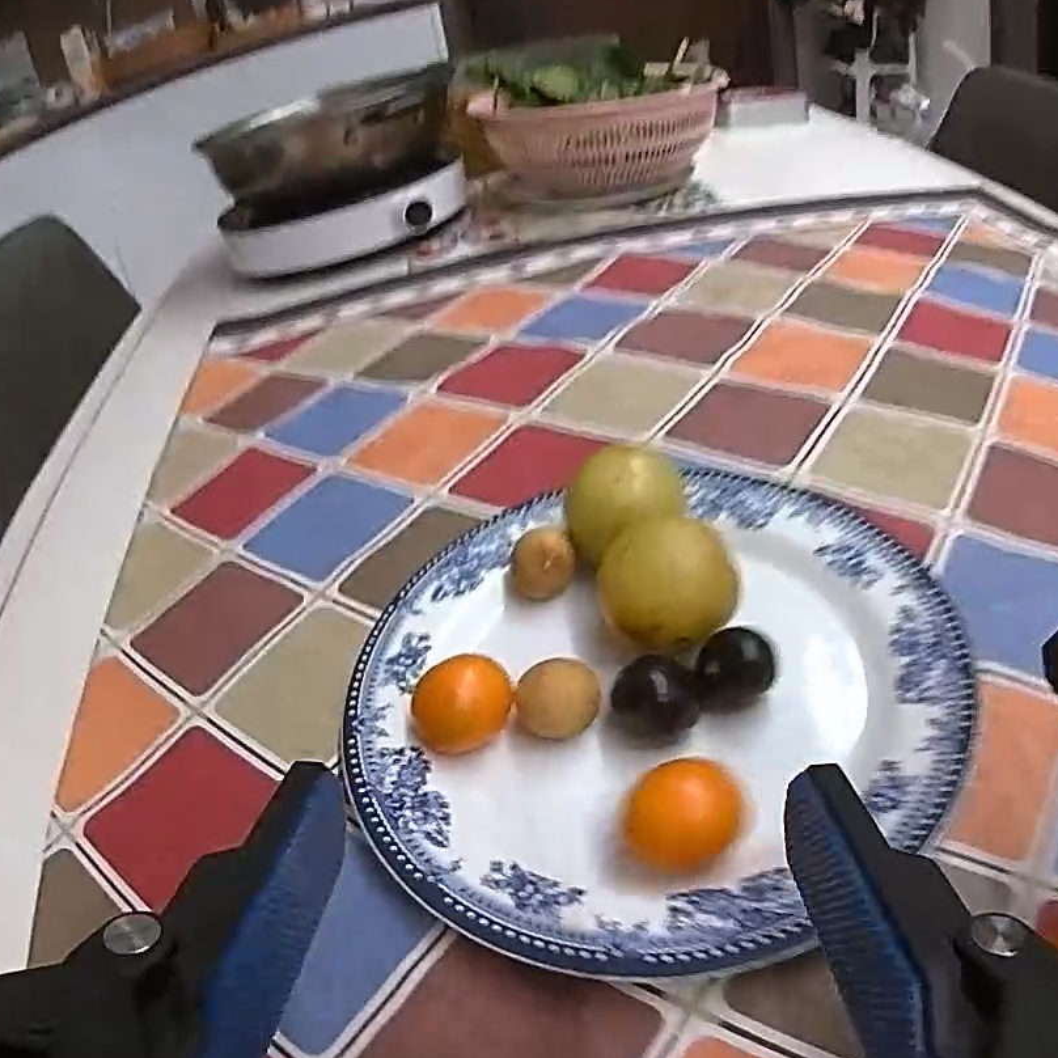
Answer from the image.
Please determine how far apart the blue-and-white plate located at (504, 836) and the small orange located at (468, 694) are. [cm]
4.8 cm
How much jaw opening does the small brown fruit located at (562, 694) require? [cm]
2.7 cm
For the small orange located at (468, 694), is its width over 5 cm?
no
